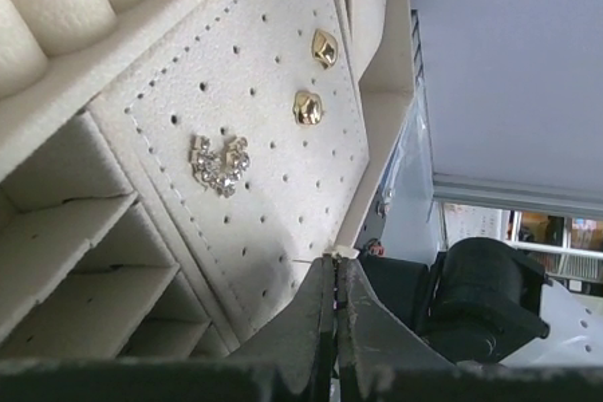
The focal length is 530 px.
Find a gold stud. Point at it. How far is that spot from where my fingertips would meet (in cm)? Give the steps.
Where the fingertips would meet: pixel (334, 266), depth: about 14.9 cm
Gold stud: pixel (326, 48), depth: about 16.6 cm
Ahead = object depth - fingertip depth = 16.6 - 14.9 = 1.7 cm
Right of the fingertips: about -0.3 cm
Down from the fingertips: about -6.7 cm
Distance = sqrt(ahead^2 + right^2 + down^2) = sqrt(1.7^2 + (-0.3)^2 + (-6.7)^2) = 6.9 cm
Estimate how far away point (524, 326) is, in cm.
36.0
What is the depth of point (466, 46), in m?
0.597
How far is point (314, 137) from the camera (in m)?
0.166
